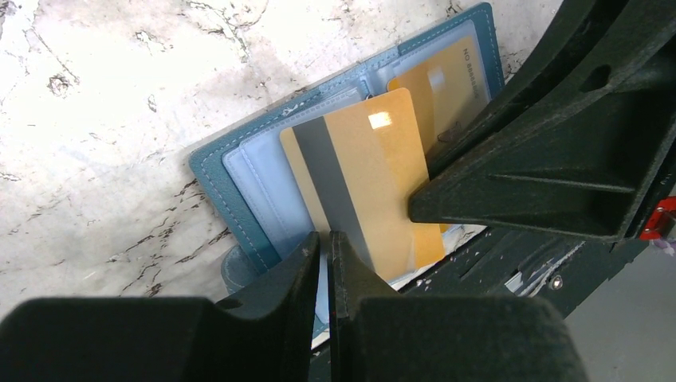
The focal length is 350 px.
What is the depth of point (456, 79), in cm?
16.4
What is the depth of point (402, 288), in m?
0.194
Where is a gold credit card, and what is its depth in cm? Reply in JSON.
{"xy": [353, 150], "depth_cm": 14.0}
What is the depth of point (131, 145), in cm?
11.8
